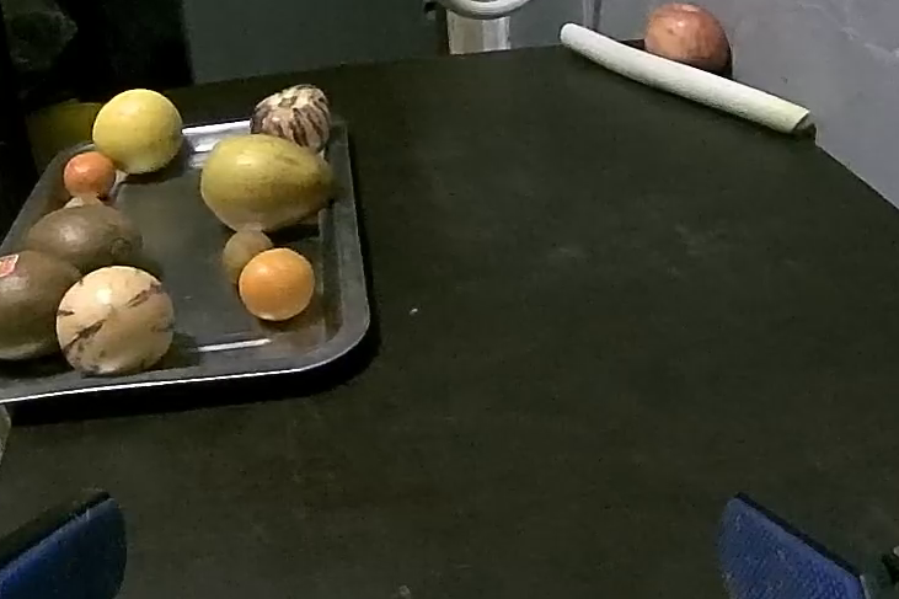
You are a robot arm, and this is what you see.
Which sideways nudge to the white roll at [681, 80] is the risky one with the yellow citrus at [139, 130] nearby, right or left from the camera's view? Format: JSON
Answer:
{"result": "left"}
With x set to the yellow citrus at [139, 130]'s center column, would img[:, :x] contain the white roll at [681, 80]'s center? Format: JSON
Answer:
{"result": "no"}
